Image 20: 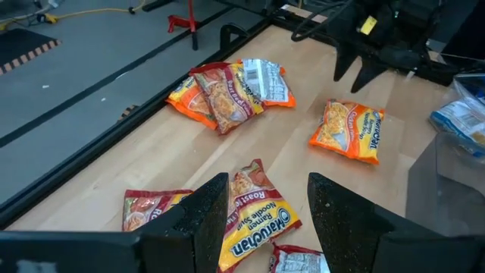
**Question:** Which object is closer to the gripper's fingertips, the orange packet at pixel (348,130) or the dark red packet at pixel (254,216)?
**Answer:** dark red packet

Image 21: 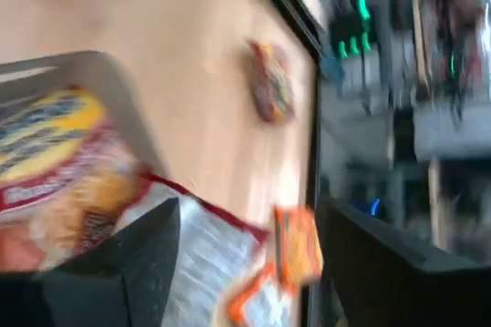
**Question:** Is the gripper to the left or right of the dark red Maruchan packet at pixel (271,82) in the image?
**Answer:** left

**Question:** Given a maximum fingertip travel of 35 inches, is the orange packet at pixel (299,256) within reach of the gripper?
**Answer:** Yes.

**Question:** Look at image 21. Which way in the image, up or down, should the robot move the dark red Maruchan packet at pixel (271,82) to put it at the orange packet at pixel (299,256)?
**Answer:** down

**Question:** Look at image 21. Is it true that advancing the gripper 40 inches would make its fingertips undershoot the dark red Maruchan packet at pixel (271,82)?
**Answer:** No.

